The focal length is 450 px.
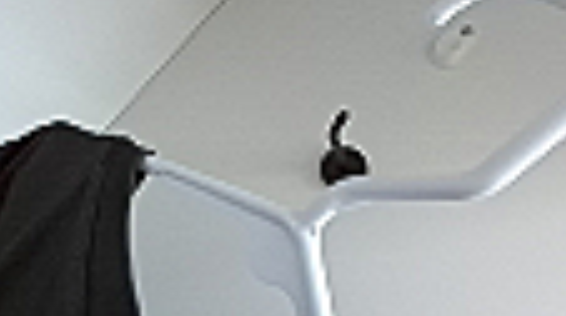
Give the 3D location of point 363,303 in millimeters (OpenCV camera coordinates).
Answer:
(63, 117, 368)

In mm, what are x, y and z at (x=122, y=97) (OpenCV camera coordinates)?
(-159, -60, 432)

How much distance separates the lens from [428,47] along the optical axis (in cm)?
40.6

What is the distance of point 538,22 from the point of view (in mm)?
412

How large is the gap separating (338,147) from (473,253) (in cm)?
13.2

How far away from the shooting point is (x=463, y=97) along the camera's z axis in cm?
39.4

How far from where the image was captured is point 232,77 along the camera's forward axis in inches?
16.40

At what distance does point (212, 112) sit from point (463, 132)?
212mm

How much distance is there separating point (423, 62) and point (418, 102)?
0.038 meters

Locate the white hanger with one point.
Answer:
(318, 263)

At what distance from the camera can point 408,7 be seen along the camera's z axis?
1.390 feet

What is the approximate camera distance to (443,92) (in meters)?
0.397

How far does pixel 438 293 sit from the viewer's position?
0.362 metres

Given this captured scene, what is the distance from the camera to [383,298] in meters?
0.365

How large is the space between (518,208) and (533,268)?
1.82 inches
